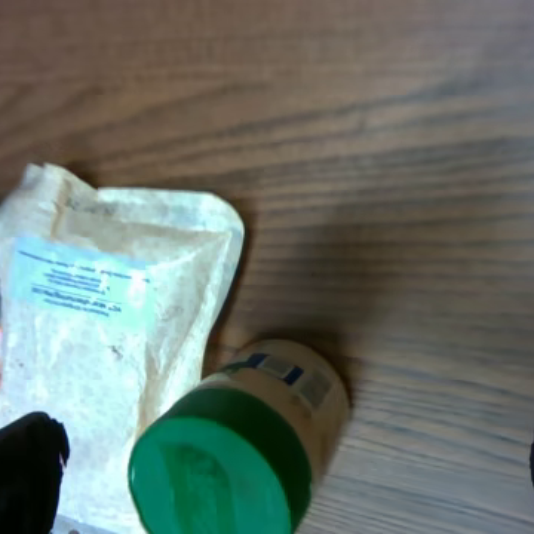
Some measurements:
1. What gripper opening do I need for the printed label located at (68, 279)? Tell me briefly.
Around 1.3 inches across.
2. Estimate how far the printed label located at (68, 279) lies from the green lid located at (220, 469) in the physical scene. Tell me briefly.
About 4.9 inches.
